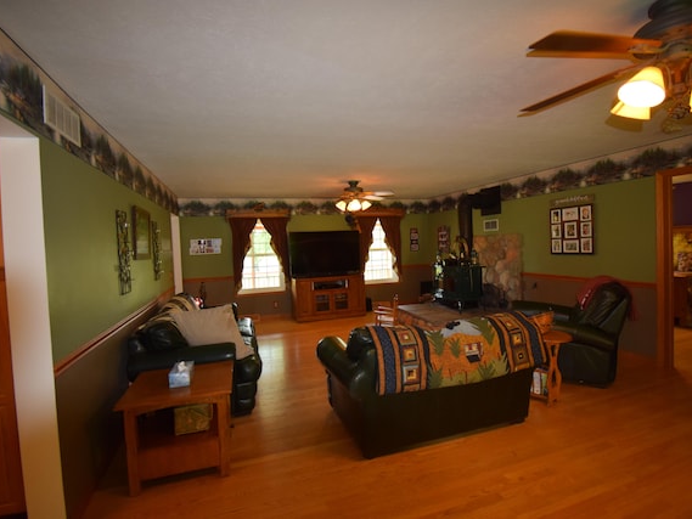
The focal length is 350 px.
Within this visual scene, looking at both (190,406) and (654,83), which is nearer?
(654,83)

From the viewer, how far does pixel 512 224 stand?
5.95 m

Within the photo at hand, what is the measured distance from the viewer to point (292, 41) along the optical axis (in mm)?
1686

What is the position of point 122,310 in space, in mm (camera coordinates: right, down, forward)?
(-1969, 449, 3017)

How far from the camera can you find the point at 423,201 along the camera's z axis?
803 cm

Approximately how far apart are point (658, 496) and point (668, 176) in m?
3.53

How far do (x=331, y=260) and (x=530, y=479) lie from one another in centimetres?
522

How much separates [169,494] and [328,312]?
476cm

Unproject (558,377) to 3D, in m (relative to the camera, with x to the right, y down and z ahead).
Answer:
(1.91, 1.06, 3.12)

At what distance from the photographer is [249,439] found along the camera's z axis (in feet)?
8.95

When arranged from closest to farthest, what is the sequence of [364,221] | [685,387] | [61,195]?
[61,195] < [685,387] < [364,221]

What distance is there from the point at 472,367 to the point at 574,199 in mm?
3735

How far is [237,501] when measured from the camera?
2.08 m

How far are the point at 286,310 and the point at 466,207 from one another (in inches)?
164

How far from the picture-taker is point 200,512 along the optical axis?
1996mm

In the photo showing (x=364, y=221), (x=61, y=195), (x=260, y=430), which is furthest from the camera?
(x=364, y=221)

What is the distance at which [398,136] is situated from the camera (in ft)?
10.8

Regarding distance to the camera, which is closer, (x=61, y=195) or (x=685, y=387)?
(x=61, y=195)

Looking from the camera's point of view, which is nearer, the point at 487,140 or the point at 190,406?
the point at 190,406

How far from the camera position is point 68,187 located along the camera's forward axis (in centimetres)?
210

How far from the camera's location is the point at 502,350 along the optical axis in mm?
2559

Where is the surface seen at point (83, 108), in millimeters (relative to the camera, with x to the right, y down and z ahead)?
(-1826, -1049, 2380)

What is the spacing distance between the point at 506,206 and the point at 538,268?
1211 mm
